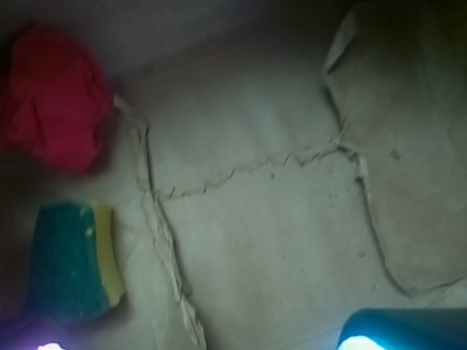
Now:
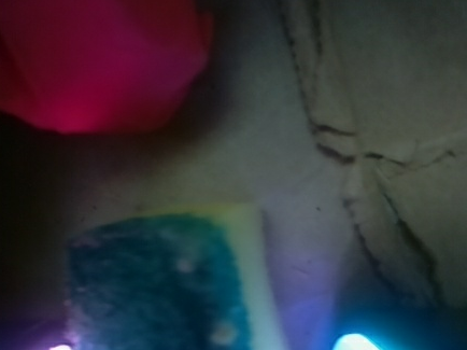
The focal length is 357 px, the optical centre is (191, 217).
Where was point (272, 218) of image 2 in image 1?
[122, 211]
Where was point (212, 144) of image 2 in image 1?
[104, 183]
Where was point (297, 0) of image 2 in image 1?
[139, 137]
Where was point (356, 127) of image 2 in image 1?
[154, 183]
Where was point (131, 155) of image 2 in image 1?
[75, 184]
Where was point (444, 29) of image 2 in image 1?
[188, 152]
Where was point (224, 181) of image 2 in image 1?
[107, 197]
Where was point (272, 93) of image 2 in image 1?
[127, 168]
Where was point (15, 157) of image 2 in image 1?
[29, 180]
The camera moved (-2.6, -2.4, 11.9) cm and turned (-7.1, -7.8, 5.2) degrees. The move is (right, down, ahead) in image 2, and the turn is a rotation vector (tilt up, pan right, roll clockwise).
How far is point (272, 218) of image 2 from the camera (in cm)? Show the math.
In image 1: (122, 211)
Lens distortion: small
With the camera's turn undone = (122, 211) rotated by (7.1, 7.8, -5.2) degrees = (169, 171)
Parallax in x = 169 - 272 = -103 px
Pixels from centre = 169 - 191 = -22 px
Depth = (focal length · move right - pixels from centre · move ahead) / parallax = (357 · (-2.6) - (-22) · 11.9) / (-103) = (-928.2 - (-261.8)) / (-103) = -666.4 / (-103) = 6.5 cm
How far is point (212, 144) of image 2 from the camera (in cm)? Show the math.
In image 1: (104, 183)
Lens distortion: small
With the camera's turn undone = (104, 183) rotated by (7.1, 7.8, -5.2) degrees = (148, 145)
Parallax in x = 148 - 212 = -64 px
Pixels from centre = 148 - 191 = -43 px
Depth = (focal length · move right - pixels from centre · move ahead) / parallax = (357 · (-2.6) - (-43) · 11.9) / (-64) = (-928.2 - (-511.7)) / (-64) = -416.5 / (-64) = 6.5 cm
